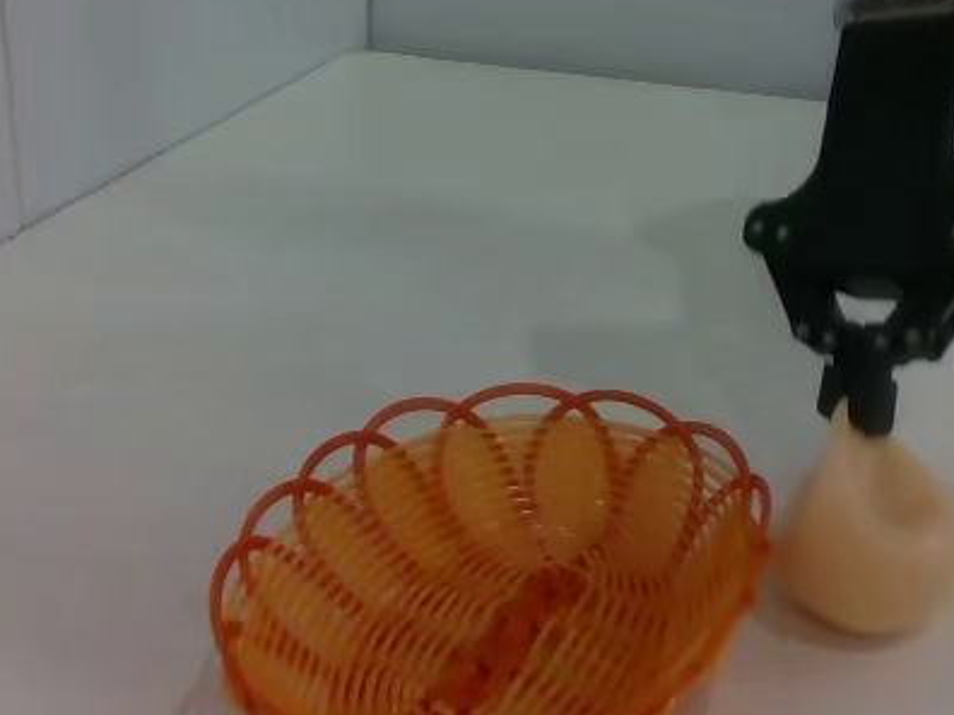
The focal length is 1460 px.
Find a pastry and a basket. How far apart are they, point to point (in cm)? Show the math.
Pastry: pixel (870, 540), depth ≈ 42.3 cm
Basket: pixel (492, 574), depth ≈ 43.1 cm
Offset across the image ≈ 10.9 cm
Depth offset = 43.1 - 42.3 = 0.8 cm
Straight-line distance = √(offset across the image² + depth offset²) = √(10.9² + 0.8²) = 10.9 cm
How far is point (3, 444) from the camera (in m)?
0.53
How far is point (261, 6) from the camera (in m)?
0.89
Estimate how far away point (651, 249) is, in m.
0.72
